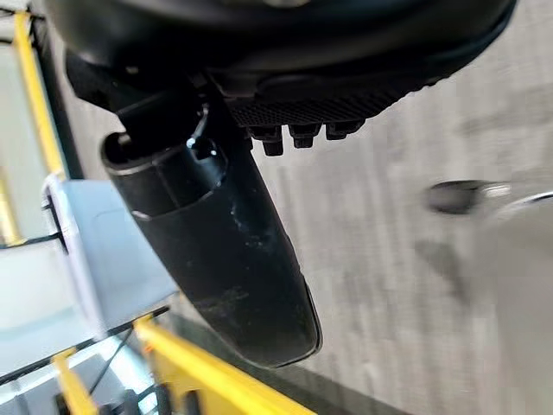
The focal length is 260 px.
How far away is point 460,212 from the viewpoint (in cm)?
50.4

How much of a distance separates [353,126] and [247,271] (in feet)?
0.304

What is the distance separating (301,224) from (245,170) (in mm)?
702

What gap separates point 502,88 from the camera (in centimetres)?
43.8

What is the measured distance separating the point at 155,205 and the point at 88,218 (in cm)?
94.2

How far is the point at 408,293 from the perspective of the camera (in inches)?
23.59

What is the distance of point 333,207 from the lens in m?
0.686

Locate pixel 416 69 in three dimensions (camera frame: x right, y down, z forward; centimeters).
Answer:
(3.5, -3.6, 6.4)

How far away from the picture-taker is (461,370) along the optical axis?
55.1 cm

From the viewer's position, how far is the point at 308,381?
855 mm

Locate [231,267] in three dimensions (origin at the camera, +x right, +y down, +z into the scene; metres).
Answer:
(-0.012, 0.015, 0.074)

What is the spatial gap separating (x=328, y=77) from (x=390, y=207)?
58.1 cm

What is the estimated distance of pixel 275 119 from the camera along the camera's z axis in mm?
89

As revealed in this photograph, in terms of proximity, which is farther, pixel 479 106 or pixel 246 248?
pixel 479 106

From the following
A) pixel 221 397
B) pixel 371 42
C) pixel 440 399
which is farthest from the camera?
pixel 221 397

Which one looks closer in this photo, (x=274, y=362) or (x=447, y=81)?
(x=274, y=362)

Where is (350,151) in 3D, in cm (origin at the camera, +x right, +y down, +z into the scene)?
(18.3, -15.3, 62.7)

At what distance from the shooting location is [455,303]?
0.539 meters

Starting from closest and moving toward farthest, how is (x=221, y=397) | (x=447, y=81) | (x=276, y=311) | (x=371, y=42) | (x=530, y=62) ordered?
(x=371, y=42), (x=276, y=311), (x=530, y=62), (x=447, y=81), (x=221, y=397)

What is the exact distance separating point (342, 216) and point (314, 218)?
89 millimetres

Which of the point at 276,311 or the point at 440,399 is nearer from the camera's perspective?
the point at 276,311

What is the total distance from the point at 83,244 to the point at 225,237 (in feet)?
3.077

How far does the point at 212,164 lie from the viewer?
0.205 ft
